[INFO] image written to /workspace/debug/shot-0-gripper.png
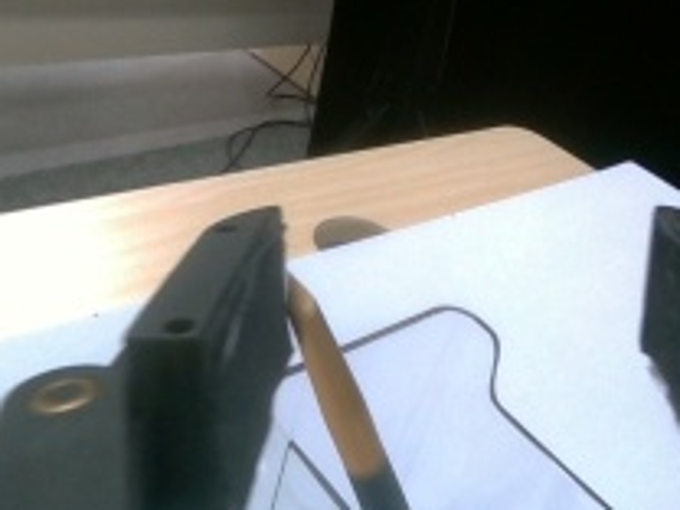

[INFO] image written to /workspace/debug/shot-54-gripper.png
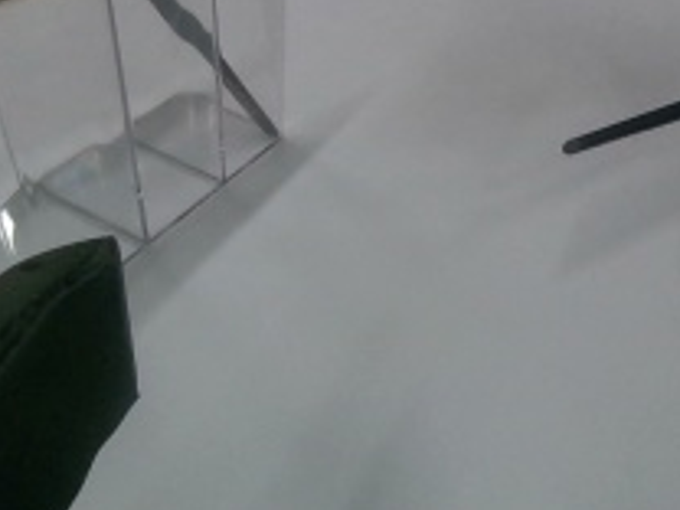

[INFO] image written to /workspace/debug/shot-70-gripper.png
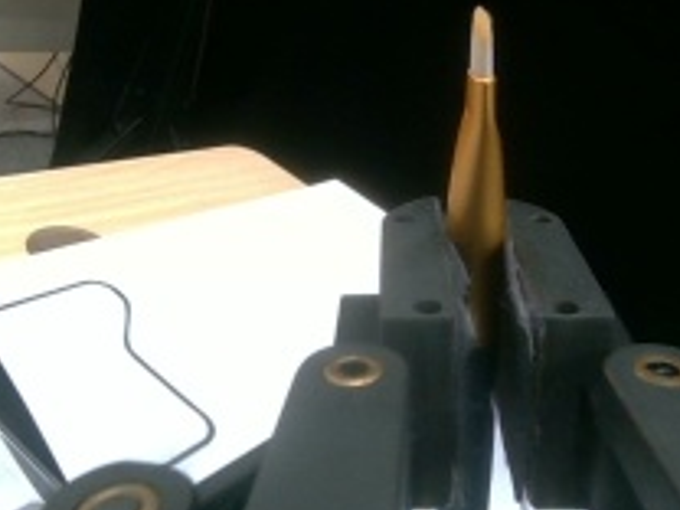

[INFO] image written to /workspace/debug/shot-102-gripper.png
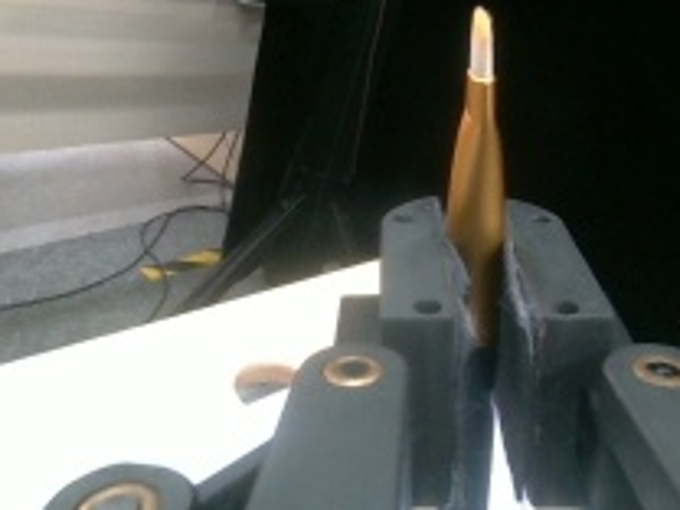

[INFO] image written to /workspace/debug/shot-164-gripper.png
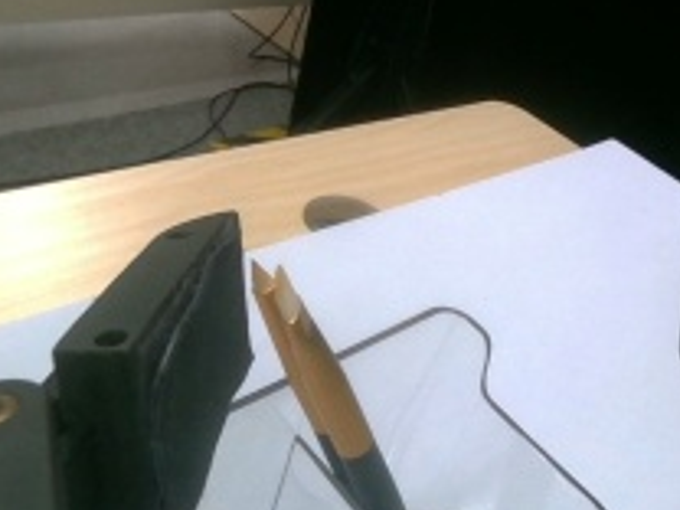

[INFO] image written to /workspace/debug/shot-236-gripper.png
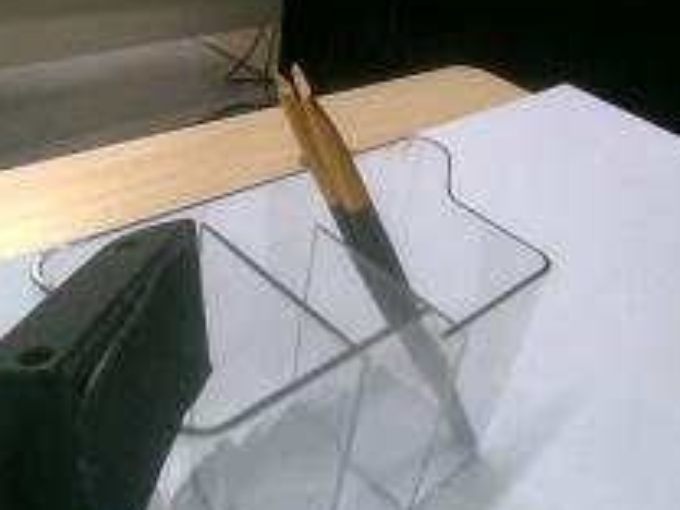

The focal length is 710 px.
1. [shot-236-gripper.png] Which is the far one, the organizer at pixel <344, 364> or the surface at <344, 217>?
Looks like the surface at <344, 217>.
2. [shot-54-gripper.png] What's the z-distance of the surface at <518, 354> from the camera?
Roughly 227 millimeters.
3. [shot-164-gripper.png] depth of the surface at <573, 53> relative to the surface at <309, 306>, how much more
Close to 934 millimeters.
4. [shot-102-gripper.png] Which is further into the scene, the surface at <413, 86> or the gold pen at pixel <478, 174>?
The surface at <413, 86> is the more distant one.
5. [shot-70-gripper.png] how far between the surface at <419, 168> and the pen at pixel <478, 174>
1255 millimeters or so.
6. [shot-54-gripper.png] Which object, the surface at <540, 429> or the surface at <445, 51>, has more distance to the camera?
That would be the surface at <445, 51>.
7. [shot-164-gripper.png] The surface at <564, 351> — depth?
Approximately 324 millimeters.
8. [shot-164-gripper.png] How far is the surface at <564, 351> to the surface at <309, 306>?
Close to 120 millimeters.
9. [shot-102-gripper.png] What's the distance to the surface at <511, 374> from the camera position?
I'd say 87 millimeters.
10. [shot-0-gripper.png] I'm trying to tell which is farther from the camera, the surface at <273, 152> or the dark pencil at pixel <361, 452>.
The surface at <273, 152> sits farther back.
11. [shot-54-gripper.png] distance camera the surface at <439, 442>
Roughly 203 millimeters from the viewpoint.
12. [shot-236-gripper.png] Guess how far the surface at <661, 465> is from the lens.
About 263 millimeters.
